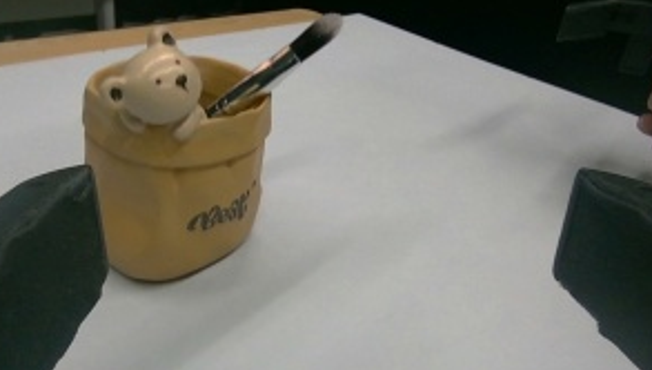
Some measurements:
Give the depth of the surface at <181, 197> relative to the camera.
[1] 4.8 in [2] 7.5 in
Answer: [2]
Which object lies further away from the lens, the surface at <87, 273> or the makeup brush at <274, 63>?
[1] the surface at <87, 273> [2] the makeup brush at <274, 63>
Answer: [2]
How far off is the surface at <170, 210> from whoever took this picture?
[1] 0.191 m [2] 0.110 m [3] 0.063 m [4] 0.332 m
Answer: [1]
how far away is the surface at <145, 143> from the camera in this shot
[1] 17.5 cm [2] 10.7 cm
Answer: [1]
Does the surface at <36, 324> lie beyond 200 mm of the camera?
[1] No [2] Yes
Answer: [1]
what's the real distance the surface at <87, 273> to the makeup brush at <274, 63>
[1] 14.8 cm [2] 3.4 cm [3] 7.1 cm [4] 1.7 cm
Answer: [1]
